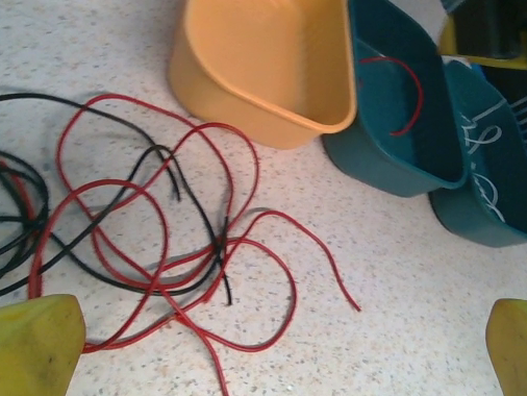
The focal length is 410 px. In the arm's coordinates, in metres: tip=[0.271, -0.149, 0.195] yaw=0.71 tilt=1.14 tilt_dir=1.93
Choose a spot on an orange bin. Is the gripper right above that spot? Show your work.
Orange bin: at (260, 64)
Going straight down, the gripper lands at: (89, 373)
Gap right in the image ≈ 0.096 m
Gap up in the image ≈ 0.284 m
Image right, in the arm's axes = (cos(yaw), sin(yaw)) = (cos(0.71), sin(0.71)) = (0.758, 0.652)
Image up, in the arm's axes = (-sin(yaw), cos(yaw)) = (-0.652, 0.758)
Move = gap right * image right + gap up * image up = 0.096 * (0.758, 0.652) + 0.284 * (-0.652, 0.758) = (-0.112, 0.278) m
Target = tip + move = (0.271, -0.149) + (-0.112, 0.278) = (0.159, 0.129) m
Distance to move = sqrt((-0.112)^2 + 0.278^2) = 0.300 m
Lined up (within 0.02 m)? 0.300 >= 0.02, so no
